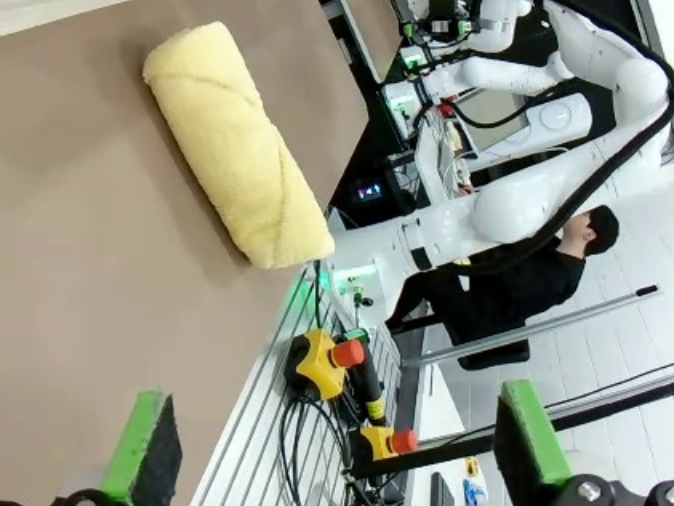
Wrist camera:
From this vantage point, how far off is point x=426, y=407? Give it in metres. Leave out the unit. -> 1.25
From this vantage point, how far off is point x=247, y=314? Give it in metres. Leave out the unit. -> 0.49
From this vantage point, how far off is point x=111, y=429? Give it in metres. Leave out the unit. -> 0.31
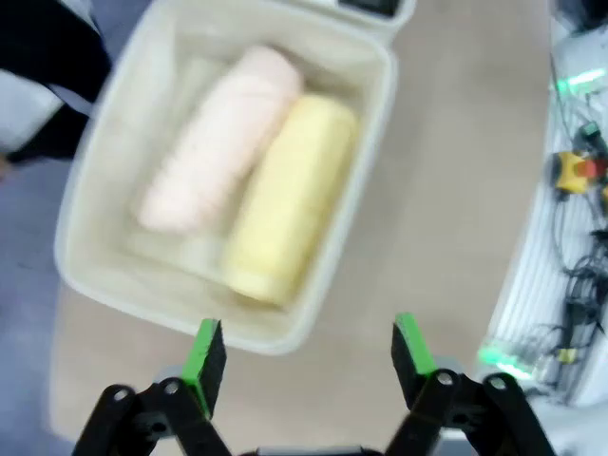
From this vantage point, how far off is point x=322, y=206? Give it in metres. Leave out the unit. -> 0.33
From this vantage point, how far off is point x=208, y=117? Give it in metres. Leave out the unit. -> 0.31
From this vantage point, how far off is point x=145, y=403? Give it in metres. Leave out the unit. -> 0.09
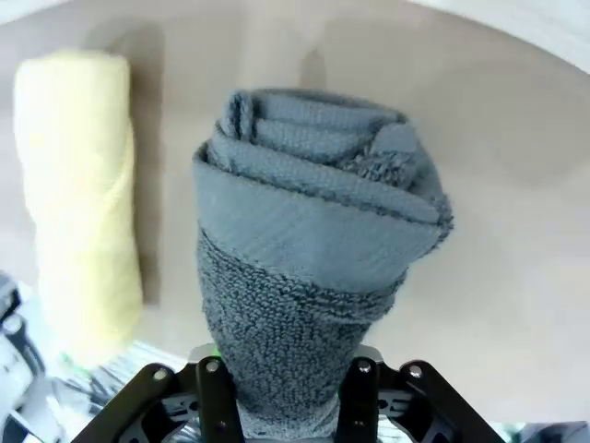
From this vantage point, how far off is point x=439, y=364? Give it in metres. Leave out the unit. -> 0.25
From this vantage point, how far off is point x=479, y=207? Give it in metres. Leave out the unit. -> 0.19
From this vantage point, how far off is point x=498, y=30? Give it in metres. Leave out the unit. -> 0.14
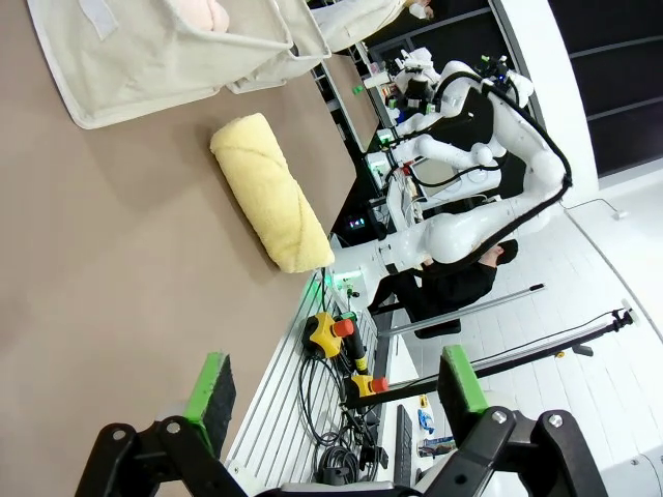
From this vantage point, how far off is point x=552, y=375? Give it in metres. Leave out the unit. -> 2.37
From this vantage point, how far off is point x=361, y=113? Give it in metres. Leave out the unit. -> 2.28
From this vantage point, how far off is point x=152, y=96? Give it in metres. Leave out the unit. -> 0.30
